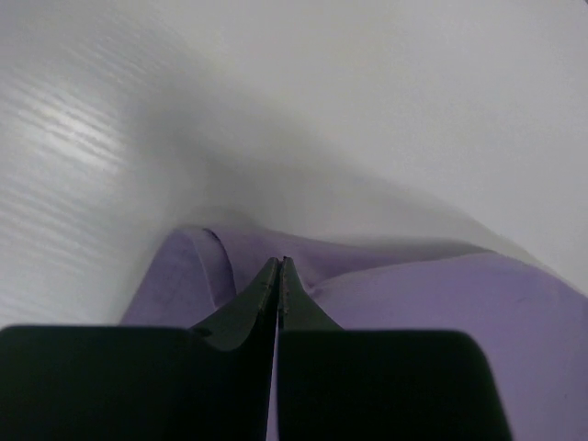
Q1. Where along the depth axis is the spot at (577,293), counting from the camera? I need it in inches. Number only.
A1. 13

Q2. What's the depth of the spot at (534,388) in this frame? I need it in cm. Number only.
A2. 32

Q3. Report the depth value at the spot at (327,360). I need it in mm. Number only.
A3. 32

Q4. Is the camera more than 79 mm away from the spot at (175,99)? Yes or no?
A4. Yes.

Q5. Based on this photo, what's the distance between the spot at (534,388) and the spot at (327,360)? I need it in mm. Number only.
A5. 386

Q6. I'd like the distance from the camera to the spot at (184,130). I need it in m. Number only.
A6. 0.18

